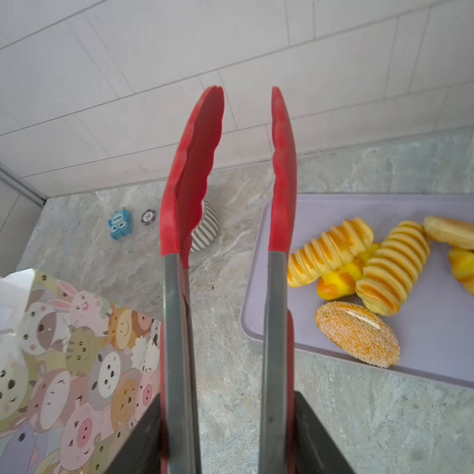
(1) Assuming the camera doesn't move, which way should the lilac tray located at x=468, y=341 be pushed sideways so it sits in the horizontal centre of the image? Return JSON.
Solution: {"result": "left"}
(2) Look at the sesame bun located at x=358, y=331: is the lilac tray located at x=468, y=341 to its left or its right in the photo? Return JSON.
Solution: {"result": "right"}
